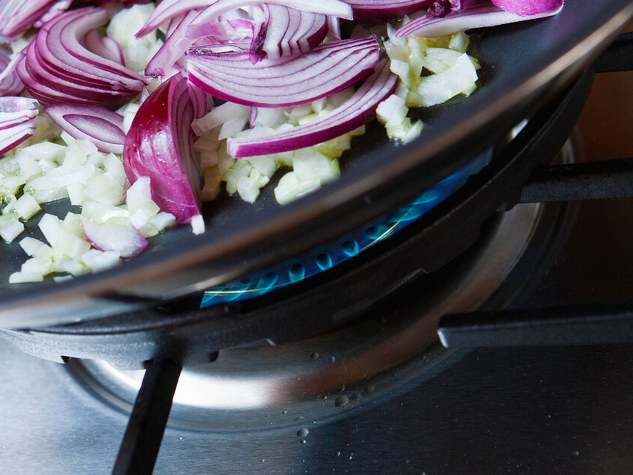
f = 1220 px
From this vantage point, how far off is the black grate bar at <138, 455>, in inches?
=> 12.9 in.
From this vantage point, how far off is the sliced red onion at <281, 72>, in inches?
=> 14.7 in.
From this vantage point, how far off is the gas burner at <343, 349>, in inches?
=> 15.0 in.
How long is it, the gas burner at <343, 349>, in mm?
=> 148 mm.
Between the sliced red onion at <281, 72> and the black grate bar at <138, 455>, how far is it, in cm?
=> 12.2 cm.
